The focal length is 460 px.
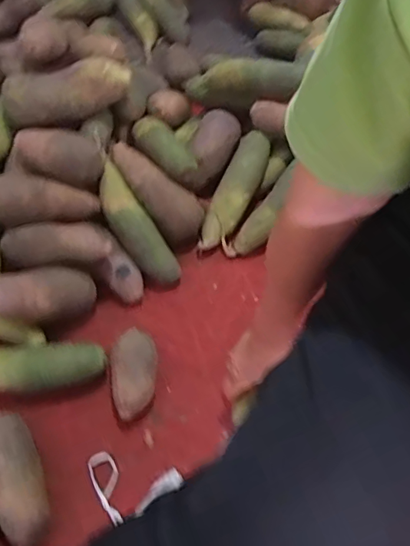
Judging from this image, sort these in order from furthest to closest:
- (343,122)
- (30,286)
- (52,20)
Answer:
(52,20), (30,286), (343,122)

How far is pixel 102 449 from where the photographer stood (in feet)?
2.03

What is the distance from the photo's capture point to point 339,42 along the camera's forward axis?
10.15 inches

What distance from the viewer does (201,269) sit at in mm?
746

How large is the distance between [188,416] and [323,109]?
0.46 metres

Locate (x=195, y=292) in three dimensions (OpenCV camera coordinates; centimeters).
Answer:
(-1.4, 3.0, 72.3)

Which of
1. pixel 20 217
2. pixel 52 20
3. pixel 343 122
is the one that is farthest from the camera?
pixel 52 20

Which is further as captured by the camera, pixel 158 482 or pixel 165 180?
pixel 165 180

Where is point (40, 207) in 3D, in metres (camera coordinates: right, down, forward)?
(-0.242, -0.096, 0.697)

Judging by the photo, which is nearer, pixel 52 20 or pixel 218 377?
pixel 218 377

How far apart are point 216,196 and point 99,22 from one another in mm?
542

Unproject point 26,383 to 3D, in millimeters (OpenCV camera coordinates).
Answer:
(-232, 144, 623)

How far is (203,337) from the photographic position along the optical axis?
0.69 m

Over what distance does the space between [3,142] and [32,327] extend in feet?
0.97

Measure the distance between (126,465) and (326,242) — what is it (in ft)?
1.30

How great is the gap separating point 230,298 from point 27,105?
41.6cm

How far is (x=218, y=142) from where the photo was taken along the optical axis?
0.76 metres

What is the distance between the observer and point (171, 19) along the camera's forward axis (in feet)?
3.56

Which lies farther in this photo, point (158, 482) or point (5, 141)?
point (5, 141)

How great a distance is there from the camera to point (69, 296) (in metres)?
0.65

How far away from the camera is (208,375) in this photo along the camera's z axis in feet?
2.17

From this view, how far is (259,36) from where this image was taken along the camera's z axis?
1020mm

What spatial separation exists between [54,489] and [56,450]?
0.05 m
